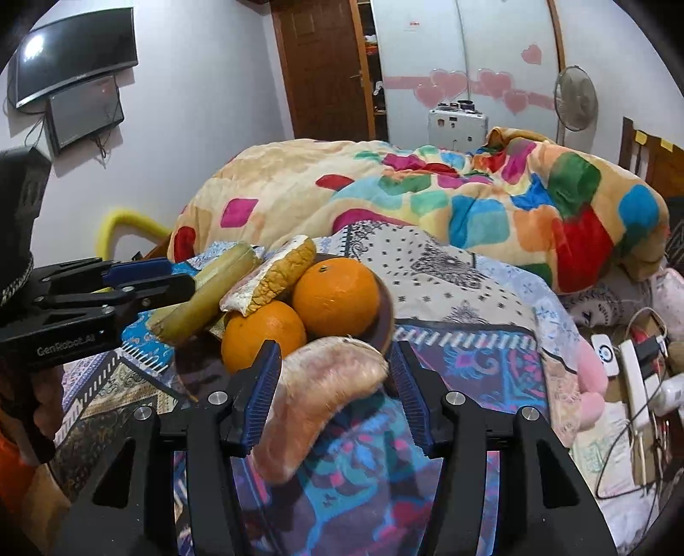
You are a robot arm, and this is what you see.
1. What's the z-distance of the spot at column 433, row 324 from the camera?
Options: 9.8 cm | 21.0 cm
21.0 cm
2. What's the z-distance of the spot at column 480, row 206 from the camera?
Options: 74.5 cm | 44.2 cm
44.2 cm
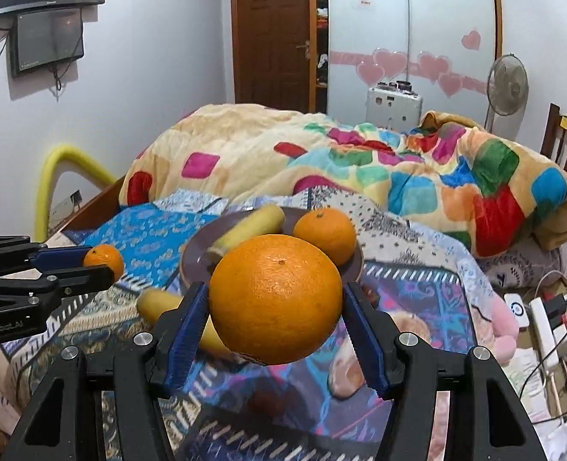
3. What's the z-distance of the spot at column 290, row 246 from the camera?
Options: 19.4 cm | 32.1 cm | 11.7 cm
11.7 cm
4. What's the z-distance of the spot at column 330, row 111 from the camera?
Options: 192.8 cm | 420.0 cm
192.8 cm
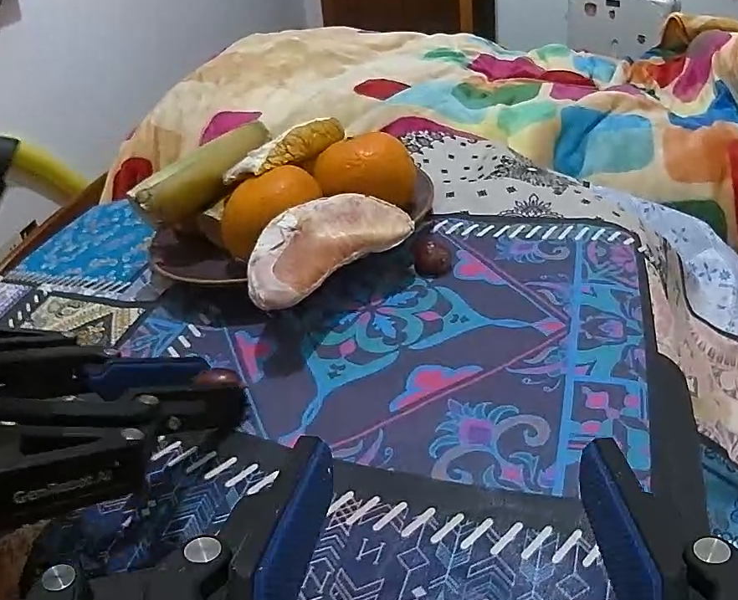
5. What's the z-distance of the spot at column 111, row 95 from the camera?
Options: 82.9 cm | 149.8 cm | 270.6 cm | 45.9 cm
149.8 cm
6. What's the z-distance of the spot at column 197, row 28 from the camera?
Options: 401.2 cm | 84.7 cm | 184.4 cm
184.4 cm
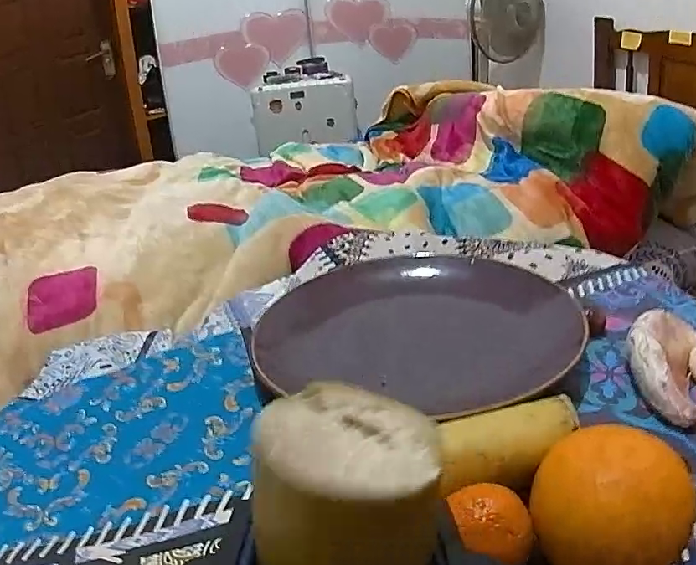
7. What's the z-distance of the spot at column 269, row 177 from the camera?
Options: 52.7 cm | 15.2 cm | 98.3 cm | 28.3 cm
98.3 cm
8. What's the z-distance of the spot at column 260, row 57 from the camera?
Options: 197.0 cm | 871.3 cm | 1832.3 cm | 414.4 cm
197.0 cm
